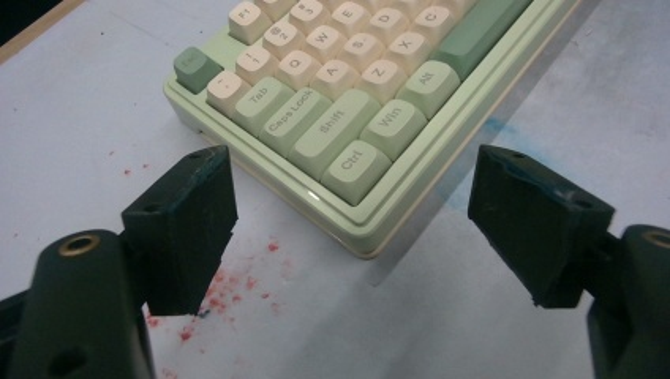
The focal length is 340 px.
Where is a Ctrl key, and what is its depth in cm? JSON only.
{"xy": [354, 172], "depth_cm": 12.5}
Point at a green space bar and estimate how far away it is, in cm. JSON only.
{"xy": [492, 16], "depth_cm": 14.6}
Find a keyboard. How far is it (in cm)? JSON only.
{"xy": [345, 90], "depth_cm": 14.9}
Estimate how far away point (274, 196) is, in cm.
16.3
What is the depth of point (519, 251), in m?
0.09
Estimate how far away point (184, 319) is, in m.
0.14
